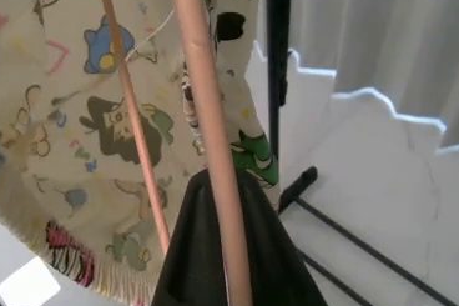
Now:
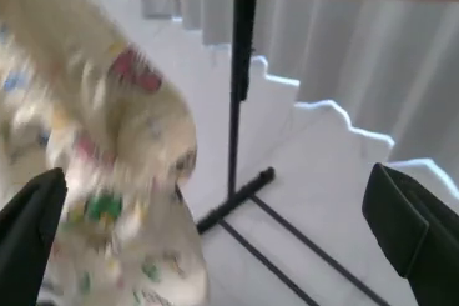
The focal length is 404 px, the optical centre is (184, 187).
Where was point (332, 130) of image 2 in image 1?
[374, 119]
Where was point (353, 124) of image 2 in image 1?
[397, 110]
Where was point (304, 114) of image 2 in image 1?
[343, 105]
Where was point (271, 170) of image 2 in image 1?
[313, 169]
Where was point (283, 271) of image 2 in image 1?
[337, 274]
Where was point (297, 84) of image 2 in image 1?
[333, 74]
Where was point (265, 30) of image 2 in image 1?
[294, 21]
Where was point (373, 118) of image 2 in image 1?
[419, 102]
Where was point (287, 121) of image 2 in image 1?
[326, 114]
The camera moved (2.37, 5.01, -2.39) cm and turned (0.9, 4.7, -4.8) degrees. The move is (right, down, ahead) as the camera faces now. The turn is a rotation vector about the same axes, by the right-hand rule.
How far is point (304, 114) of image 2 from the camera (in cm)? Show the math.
Same point in image 1: (343, 105)
Lens distortion: small
Without the rotation = (343, 105) rotated by (-0.9, -4.7, 4.8) degrees = (311, 126)
Shift in y = 126 - 114 = 12 px
Pixels from centre = 126 - 187 = -61 px
Depth = (focal length * move down - pixels from centre * move ahead) / shift = (404 * 5.01 - (-61) * (-2.39)) / 12 = (2024.04 - 145.79) / 12 = 1878.25 / 12 = 156.5 cm
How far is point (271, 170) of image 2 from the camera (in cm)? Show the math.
Same point in image 1: (313, 169)
Lens distortion: small
Without the rotation = (313, 169) rotated by (-0.9, -4.7, 4.8) degrees = (278, 185)
Shift in y = 185 - 170 = 15 px
Pixels from centre = 185 - 187 = -2 px
Depth = (focal length * move down - pixels from centre * move ahead) / shift = (404 * 5.01 - (-2) * (-2.39)) / 15 = (2024.04 - 4.78) / 15 = 2019.26 / 15 = 134.6 cm
